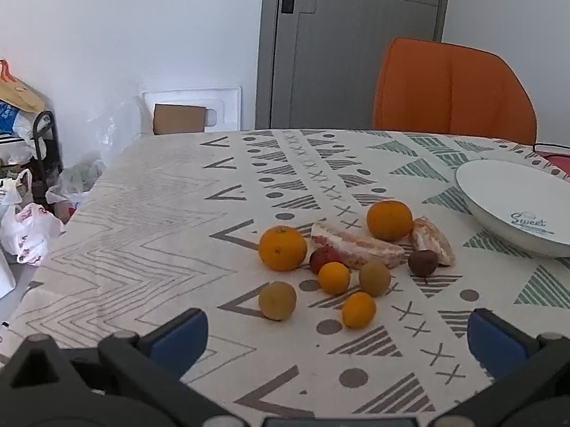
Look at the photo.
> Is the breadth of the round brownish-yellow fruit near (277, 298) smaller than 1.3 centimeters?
Nope
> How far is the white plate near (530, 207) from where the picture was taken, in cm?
Approx. 45.6 centimeters
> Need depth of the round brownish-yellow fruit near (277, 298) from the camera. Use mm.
Approx. 261 millimeters
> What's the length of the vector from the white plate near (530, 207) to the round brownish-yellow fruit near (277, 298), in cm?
Approx. 35.0 centimeters
